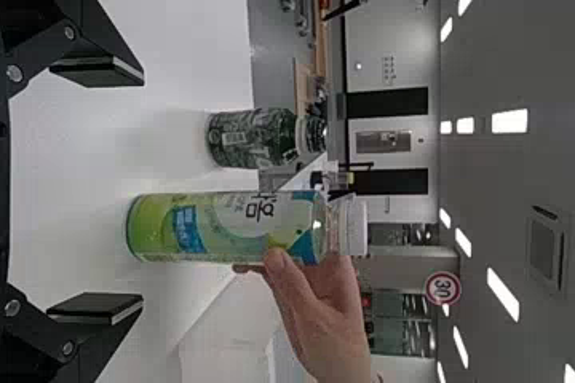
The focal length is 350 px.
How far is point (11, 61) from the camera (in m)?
0.09
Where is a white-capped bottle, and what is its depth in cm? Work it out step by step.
Pixel: (226, 227)
Edges: (246, 192), (246, 262)
Apparent size = 262 − 192 = 70 px
Physical size ≈ 5.4 cm
Distance from the camera = focal length × physical size ÷ apparent size = 350 × 5.4 ÷ 70 = 27.0 cm
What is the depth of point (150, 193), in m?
0.30
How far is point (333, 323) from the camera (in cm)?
25.7
